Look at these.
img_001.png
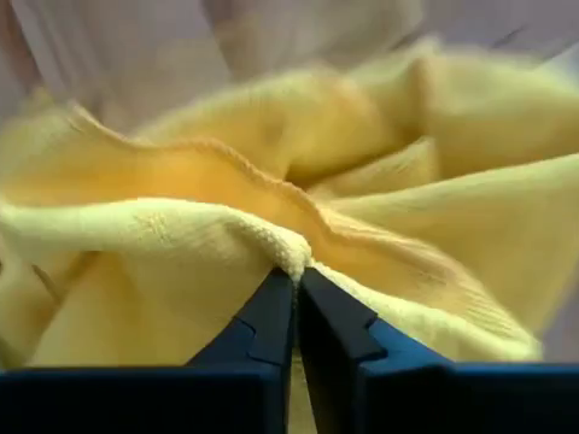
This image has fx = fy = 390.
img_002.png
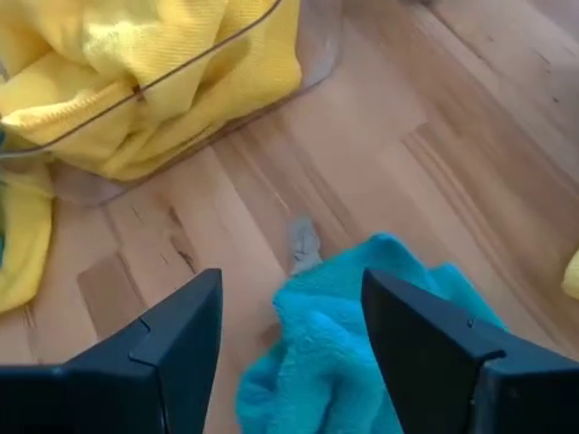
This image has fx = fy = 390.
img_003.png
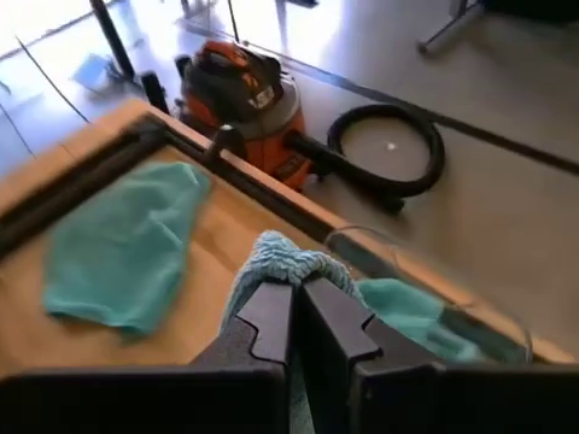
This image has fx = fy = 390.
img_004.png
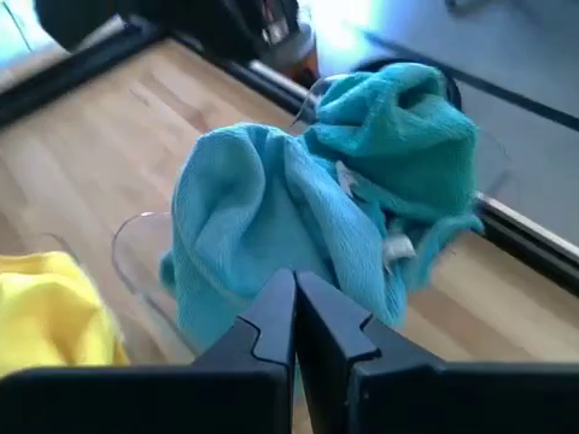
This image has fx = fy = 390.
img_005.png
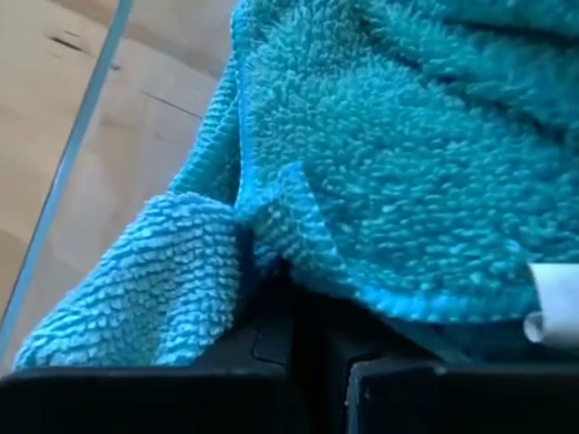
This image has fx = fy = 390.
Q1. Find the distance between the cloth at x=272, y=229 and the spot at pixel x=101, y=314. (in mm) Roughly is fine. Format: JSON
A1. {"result_mm": 37}

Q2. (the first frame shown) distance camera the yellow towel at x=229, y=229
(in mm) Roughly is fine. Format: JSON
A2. {"result_mm": 99}

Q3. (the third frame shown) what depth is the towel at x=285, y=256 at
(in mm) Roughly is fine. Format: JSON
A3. {"result_mm": 100}

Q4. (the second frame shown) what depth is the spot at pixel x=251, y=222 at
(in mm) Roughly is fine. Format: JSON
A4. {"result_mm": 256}

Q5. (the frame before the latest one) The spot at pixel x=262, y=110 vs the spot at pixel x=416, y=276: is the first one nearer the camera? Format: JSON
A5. {"result": false}

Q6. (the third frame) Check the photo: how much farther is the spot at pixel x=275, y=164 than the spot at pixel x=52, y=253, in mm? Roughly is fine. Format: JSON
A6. {"result_mm": 942}

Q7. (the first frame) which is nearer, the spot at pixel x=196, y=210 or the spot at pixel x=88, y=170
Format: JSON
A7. {"result": "spot at pixel x=196, y=210"}

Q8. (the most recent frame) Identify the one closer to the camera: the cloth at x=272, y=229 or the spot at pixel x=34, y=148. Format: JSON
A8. {"result": "cloth at x=272, y=229"}

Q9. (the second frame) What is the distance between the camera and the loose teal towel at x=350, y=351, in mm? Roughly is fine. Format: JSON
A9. {"result_mm": 199}

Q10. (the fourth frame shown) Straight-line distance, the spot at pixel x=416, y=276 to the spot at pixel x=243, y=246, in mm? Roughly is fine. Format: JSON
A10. {"result_mm": 108}

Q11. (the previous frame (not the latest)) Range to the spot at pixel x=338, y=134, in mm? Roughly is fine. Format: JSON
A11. {"result_mm": 279}

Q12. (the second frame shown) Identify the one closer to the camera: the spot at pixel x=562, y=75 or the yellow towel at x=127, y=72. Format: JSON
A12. {"result": "yellow towel at x=127, y=72"}

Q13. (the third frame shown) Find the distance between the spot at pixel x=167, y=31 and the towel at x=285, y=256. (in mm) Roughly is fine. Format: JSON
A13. {"result_mm": 3355}

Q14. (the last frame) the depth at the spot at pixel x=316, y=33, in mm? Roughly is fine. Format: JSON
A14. {"result_mm": 95}

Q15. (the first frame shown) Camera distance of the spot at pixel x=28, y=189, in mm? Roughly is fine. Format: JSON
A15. {"result_mm": 123}

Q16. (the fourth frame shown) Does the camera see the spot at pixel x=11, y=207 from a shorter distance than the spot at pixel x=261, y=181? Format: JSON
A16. {"result": false}

